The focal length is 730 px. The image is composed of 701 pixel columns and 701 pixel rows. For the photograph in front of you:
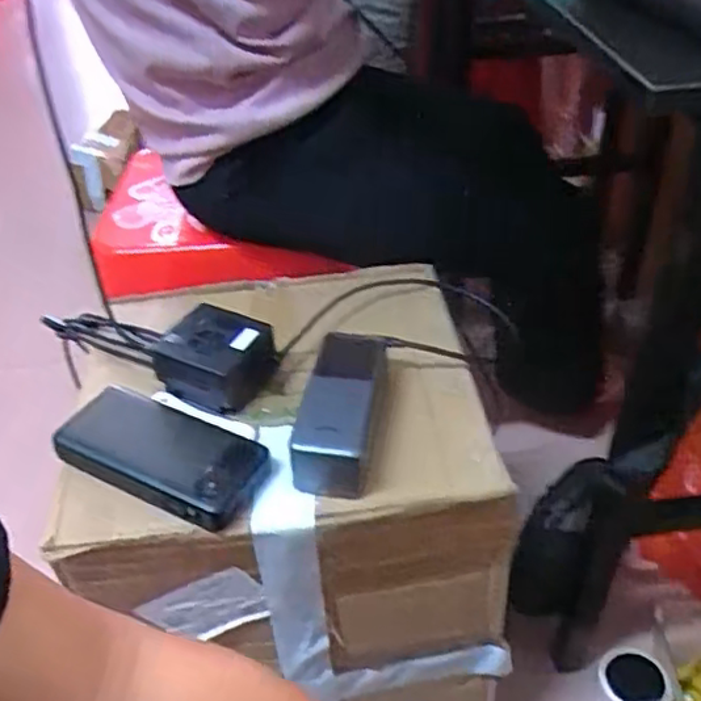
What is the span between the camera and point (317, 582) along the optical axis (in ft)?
1.869

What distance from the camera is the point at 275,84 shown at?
75.9cm

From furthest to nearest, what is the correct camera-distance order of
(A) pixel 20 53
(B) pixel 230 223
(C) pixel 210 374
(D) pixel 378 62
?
(A) pixel 20 53 > (D) pixel 378 62 > (B) pixel 230 223 > (C) pixel 210 374

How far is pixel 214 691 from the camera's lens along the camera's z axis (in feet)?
0.961

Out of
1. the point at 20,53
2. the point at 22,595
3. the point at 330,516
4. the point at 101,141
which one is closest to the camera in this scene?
the point at 22,595

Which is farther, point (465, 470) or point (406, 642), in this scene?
point (406, 642)

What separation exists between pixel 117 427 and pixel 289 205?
1.100 ft

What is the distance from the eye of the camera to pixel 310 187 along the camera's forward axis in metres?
0.777

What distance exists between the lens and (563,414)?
3.945 feet

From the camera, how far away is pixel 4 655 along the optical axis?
0.285 metres

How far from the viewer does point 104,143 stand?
6.944 feet

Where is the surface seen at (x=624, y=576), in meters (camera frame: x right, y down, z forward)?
(0.376, 0.311, 1.007)

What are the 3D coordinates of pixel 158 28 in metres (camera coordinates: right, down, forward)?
(-0.184, -0.308, 0.701)

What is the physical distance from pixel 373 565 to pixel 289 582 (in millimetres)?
66

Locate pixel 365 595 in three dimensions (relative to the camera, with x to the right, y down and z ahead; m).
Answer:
(0.012, 0.198, 0.592)

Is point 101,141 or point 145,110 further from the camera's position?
point 101,141

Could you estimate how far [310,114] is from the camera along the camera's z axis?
752 millimetres

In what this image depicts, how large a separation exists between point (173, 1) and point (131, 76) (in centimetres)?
8.9

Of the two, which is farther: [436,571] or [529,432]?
[529,432]

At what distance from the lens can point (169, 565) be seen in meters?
0.551

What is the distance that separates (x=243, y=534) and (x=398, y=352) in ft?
0.682

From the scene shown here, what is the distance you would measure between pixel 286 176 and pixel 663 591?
28.40 inches

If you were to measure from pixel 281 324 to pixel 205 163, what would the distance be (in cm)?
19.0
